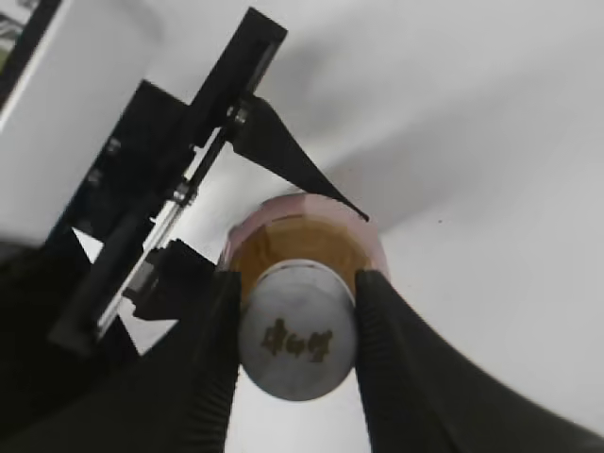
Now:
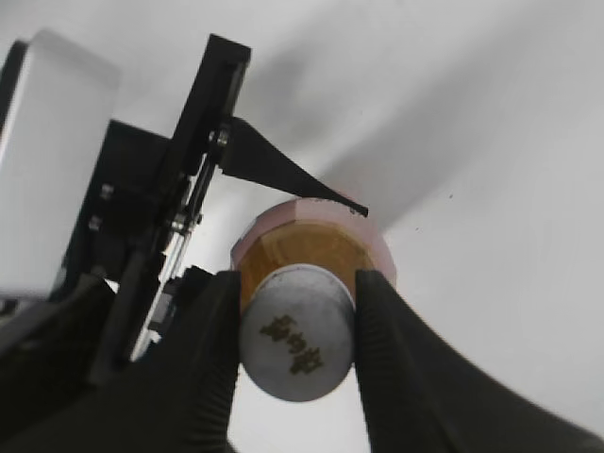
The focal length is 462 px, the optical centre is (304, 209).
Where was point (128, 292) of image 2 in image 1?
[112, 254]
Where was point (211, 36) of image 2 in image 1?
[250, 9]
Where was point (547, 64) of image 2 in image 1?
[562, 111]
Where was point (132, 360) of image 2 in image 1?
[99, 325]
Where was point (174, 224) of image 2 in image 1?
[175, 193]
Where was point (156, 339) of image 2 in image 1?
[130, 309]
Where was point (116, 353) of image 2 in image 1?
[85, 315]
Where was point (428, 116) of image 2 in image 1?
[438, 137]
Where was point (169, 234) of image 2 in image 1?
[165, 202]
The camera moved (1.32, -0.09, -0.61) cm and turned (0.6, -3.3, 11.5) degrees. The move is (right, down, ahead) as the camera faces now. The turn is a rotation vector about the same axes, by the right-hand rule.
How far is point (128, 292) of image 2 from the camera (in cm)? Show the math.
Match in image 1: (112, 254)
Lens distortion: small
With the camera's turn undone = (112, 254) rotated by (-0.6, 3.3, -11.5) degrees = (155, 292)
Shift in x = 155 - 128 = 27 px
Pixels from centre = 155 - 304 = -149 px
Depth = (focal length * move right - pixels from centre * move ahead) / shift = (462 * 1.32 - (-149) * (-0.61)) / 27 = (609.84 - 90.89) / 27 = 518.95 / 27 = 19.2 cm
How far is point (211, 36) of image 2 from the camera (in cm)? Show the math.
Match in image 1: (250, 9)
Lens distortion: small
With the camera's turn undone = (250, 9) rotated by (-0.6, 3.3, -11.5) degrees = (239, 28)
Shift in x = 239 - 211 = 28 px
Pixels from centre = 239 - 304 = -65 px
Depth = (focal length * move right - pixels from centre * move ahead) / shift = (462 * 1.32 - (-65) * (-0.61)) / 28 = (609.84 - 39.65) / 28 = 570.19 / 28 = 20.4 cm
